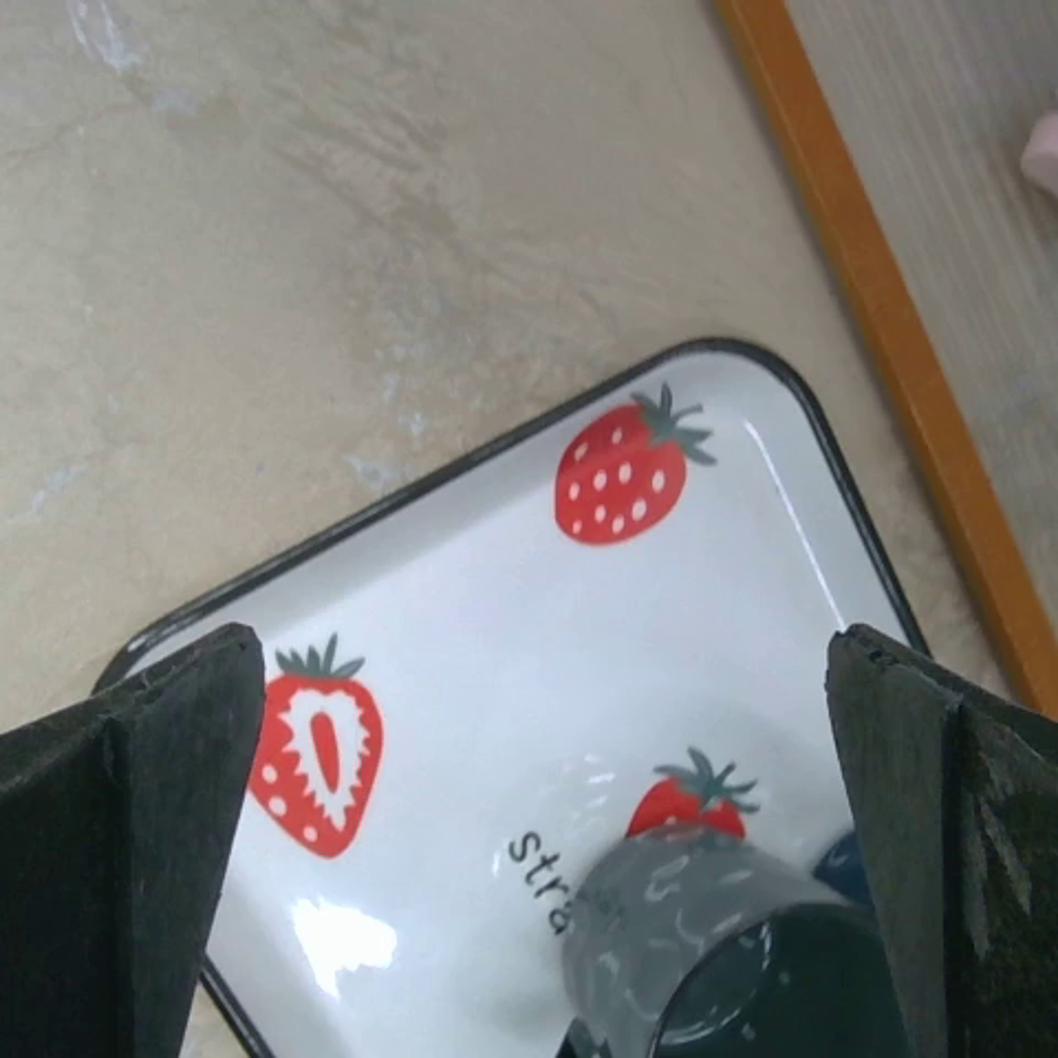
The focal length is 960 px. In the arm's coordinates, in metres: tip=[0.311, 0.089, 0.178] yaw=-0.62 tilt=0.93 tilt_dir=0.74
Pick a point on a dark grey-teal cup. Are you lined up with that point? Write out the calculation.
Dark grey-teal cup: at (677, 935)
Where the gripper would land if it went straight down: (409, 593)
Error right in the image ≈ 0.068 m
Error up in the image ≈ -0.093 m
Image right, in the arm's axes = (cos(yaw), sin(yaw)) = (cos(-0.62), sin(-0.62)) = (0.814, -0.581)
Image up, in the arm's axes = (-sin(yaw), cos(yaw)) = (0.581, 0.814)
Move = error right × image right + error up × image up = 0.068 × (0.814, -0.581) + (-0.093) × (0.581, 0.814) = (0.001, -0.115) m
Target = tip + move = (0.311, 0.089) + (0.001, -0.115) = (0.312, -0.026) m
Length of the move = √(0.001² + (-0.115)²) = 0.115 m
Lined up (within 0.02 m)? 0.115 ≥ 0.02, so no
